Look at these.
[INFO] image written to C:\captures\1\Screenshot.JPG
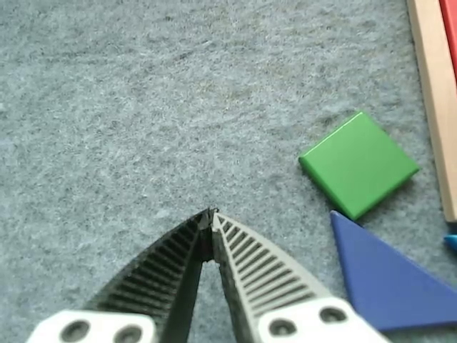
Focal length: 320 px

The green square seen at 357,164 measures 3.6 cm across.
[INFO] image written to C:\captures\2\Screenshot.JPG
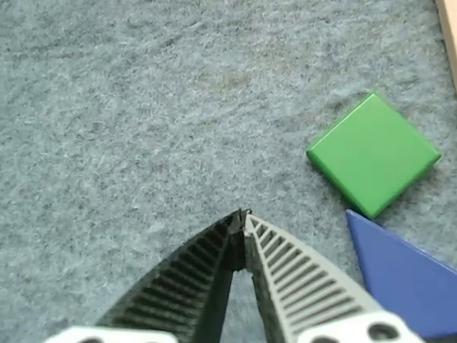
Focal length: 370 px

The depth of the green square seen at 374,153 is 13.6 cm.
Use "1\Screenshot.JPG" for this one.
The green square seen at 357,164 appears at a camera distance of 13.5 cm.
